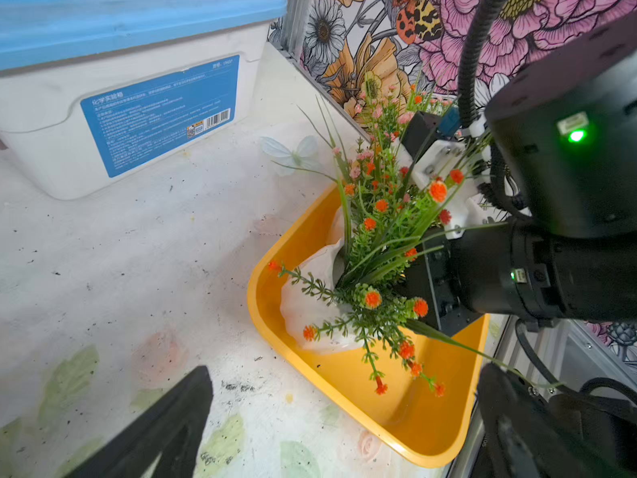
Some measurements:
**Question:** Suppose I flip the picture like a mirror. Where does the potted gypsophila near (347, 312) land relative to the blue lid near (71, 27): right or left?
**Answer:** Left.

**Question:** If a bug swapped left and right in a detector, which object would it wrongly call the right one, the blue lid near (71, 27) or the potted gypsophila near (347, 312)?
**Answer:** The blue lid.

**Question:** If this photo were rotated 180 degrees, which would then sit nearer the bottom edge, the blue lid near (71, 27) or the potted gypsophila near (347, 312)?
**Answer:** The blue lid.

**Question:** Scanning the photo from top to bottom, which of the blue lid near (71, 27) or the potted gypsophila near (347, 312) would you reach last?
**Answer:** The potted gypsophila.

